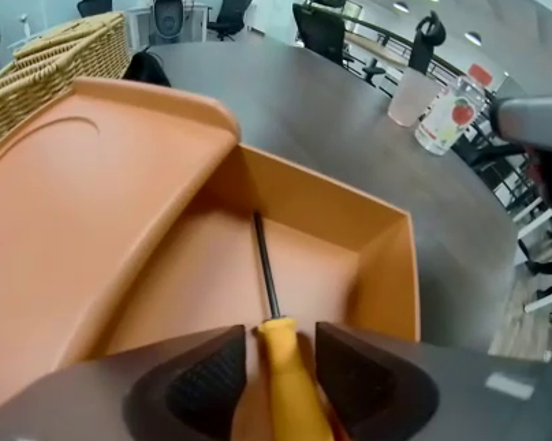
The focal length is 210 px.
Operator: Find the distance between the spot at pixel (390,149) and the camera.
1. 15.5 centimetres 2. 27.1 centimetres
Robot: 2. 27.1 centimetres
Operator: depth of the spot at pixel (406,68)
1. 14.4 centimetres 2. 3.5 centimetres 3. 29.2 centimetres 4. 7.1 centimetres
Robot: 3. 29.2 centimetres
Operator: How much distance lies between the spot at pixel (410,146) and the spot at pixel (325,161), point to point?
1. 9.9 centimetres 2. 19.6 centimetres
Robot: 2. 19.6 centimetres
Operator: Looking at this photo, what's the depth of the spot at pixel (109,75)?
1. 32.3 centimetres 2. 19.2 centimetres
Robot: 2. 19.2 centimetres
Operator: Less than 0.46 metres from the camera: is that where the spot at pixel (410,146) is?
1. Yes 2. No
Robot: 1. Yes
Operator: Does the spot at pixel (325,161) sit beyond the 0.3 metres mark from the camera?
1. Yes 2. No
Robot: 2. No
